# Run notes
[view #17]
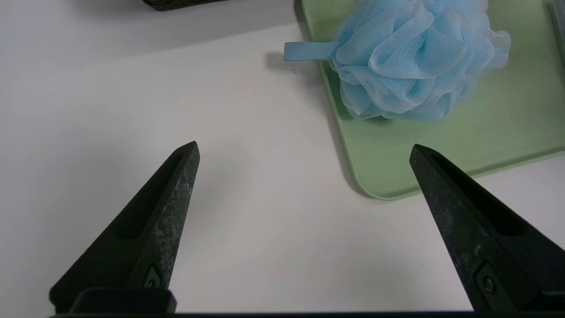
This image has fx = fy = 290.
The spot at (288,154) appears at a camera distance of 30.4 centimeters.
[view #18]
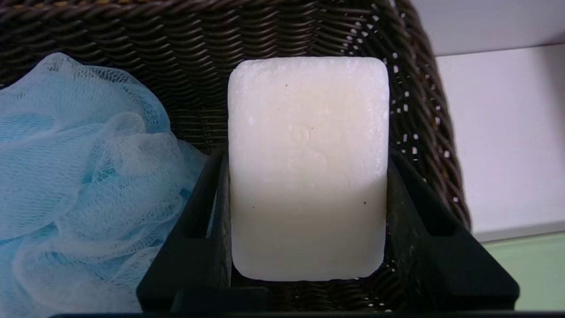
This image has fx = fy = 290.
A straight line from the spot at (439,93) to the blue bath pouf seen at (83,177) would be 17.3 centimeters long.
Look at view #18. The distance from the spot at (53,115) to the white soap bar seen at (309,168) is 11.2 centimeters.
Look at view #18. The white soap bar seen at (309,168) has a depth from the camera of 11.0 centimeters.
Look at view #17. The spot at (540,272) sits 6.5 centimeters from the camera.
